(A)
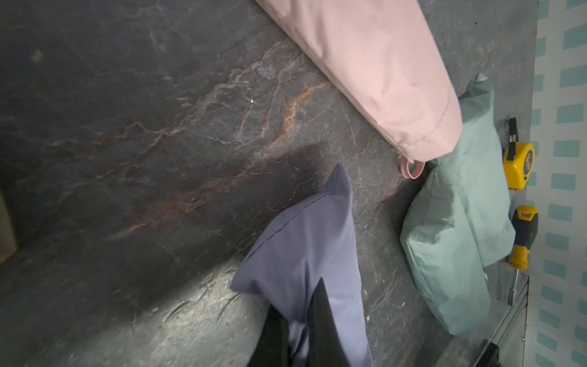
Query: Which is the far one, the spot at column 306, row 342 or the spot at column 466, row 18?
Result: The spot at column 466, row 18
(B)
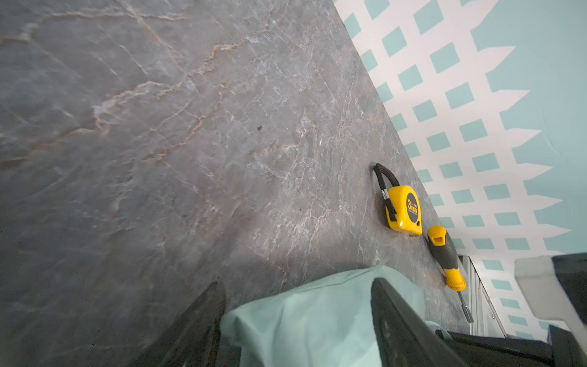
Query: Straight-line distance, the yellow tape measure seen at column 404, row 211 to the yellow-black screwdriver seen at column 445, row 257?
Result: About 146 mm
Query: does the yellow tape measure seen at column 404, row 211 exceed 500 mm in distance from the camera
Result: No
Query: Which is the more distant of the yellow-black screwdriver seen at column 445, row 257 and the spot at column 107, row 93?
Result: The yellow-black screwdriver seen at column 445, row 257
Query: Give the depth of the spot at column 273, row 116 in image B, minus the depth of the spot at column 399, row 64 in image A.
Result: 66 mm
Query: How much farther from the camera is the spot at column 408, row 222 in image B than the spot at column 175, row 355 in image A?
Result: 142 mm
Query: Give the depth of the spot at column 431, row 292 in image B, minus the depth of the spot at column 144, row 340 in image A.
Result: 205 mm
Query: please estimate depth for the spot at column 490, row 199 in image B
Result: About 381 mm
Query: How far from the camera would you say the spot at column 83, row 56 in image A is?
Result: About 76 mm
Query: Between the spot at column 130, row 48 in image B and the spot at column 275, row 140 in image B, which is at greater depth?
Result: The spot at column 275, row 140 in image B
